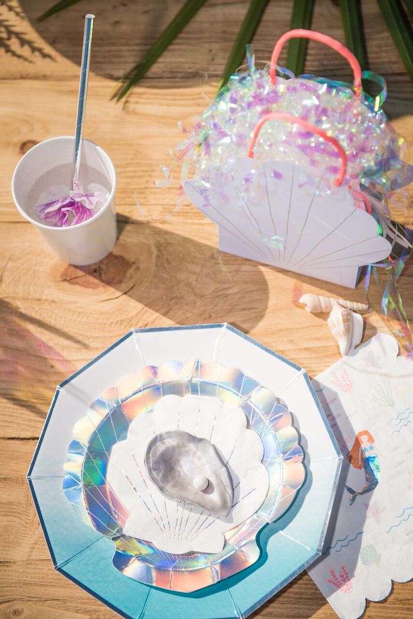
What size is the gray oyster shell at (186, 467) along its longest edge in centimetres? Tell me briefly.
Maybe 8.2 centimetres.
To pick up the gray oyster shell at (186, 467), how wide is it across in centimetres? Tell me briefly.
I'd put it at 5.5 centimetres.
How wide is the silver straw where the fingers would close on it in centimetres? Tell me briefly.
It measures about 0.5 centimetres.
